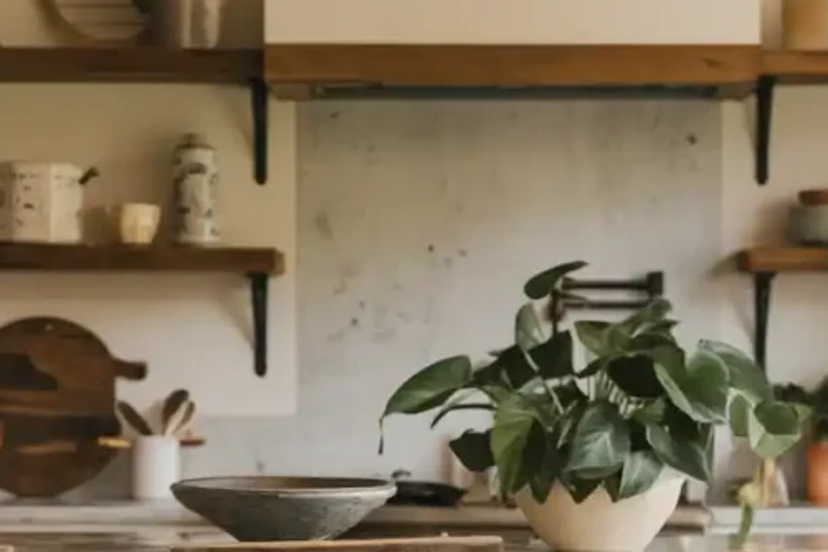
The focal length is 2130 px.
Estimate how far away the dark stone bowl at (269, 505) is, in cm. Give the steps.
Edge pixels: (173, 495), (394, 495)
Real size ≈ 30.8 cm
Size in pixels = 394 - 173 = 221 px
Depth = focal length × real size / size in pixels = 2130 × 30.8 / 221 = 296.9 cm
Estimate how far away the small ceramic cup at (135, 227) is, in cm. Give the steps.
Edge pixels: (108, 218), (162, 218)
Real size ≈ 13.3 cm
Size in pixels = 162 - 108 = 54 px
Depth = focal length × real size / size in pixels = 2130 × 13.3 / 54 = 524.6 cm
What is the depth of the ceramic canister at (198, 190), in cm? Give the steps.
Edge pixels: (194, 133), (196, 245)
Real size ≈ 27.8 cm
Size in pixels = √((196 - 194)² + (245 - 133)²) = 112 px
Depth = focal length × real size / size in pixels = 2130 × 27.8 / 112 = 528.7 cm
